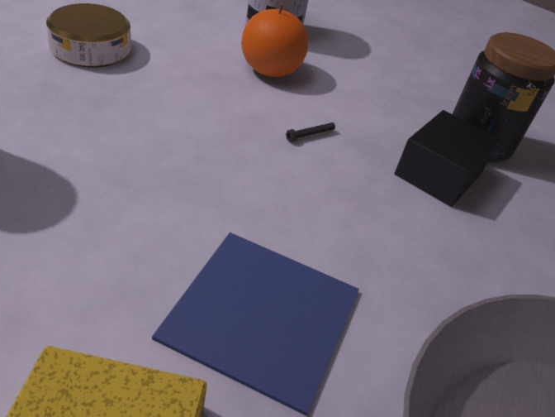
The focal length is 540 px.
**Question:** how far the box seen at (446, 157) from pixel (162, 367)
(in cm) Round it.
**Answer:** approx. 30 centimetres

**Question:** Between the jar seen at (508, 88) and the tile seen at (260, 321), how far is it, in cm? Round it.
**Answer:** approx. 32 centimetres

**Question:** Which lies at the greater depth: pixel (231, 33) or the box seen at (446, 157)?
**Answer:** pixel (231, 33)

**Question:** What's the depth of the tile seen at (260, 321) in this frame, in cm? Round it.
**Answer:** approx. 37 centimetres

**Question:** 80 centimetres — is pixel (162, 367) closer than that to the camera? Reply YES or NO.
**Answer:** YES

